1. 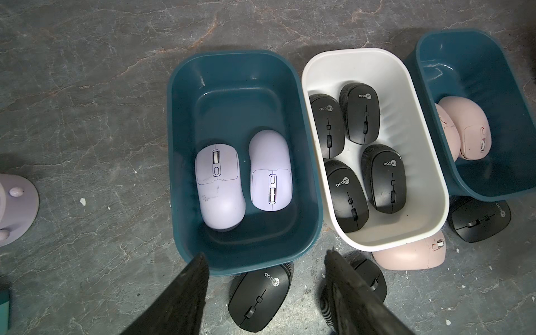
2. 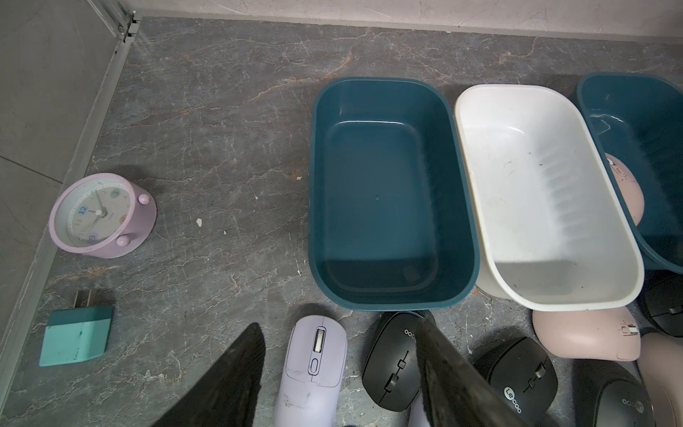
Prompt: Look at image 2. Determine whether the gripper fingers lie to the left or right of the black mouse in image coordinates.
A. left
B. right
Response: A

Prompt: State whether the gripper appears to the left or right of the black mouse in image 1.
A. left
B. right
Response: A

